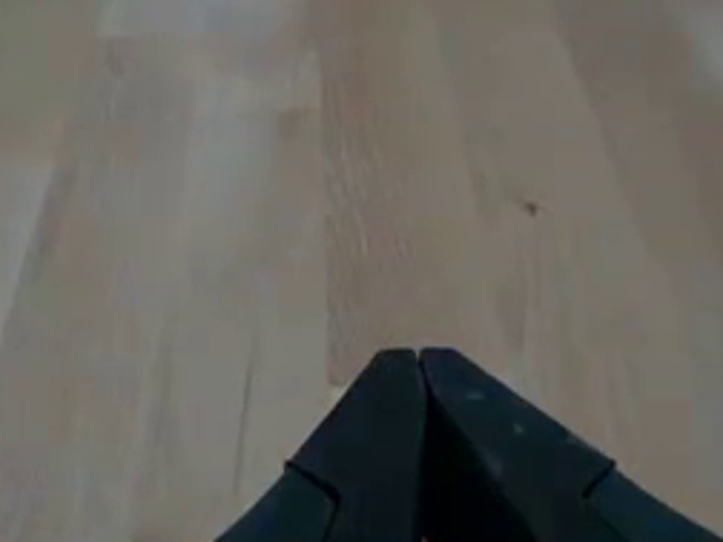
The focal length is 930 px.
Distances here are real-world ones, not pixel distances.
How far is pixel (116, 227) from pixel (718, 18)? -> Around 225 mm
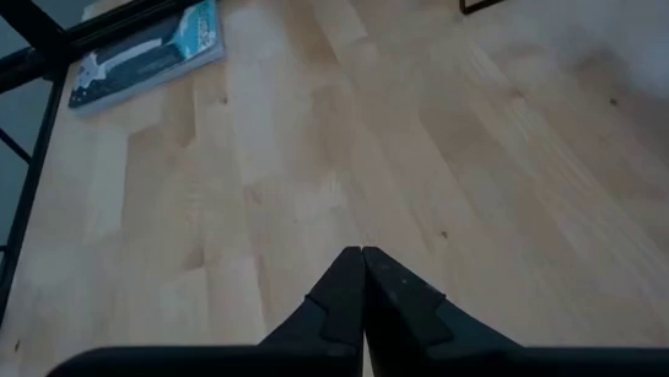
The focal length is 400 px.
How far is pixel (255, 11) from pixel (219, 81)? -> Around 139 mm
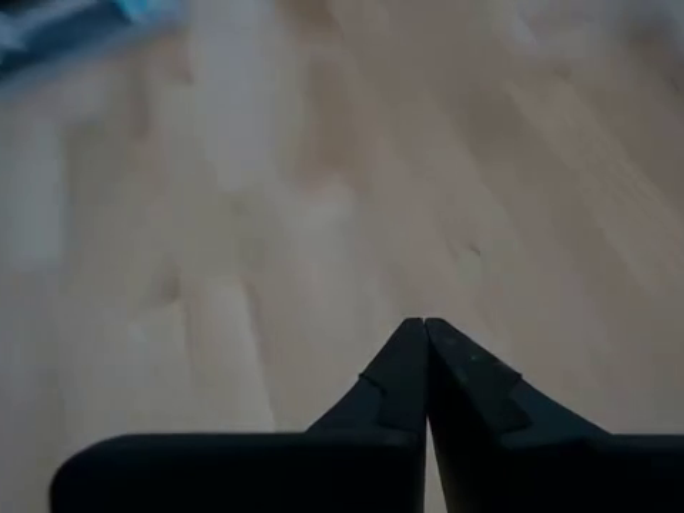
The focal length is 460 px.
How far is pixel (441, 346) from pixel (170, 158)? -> Around 345 mm
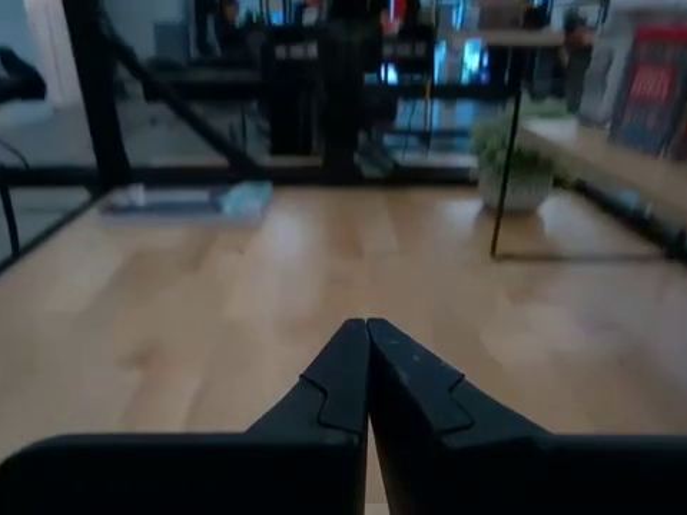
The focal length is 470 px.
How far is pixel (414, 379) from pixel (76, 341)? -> Around 375 mm
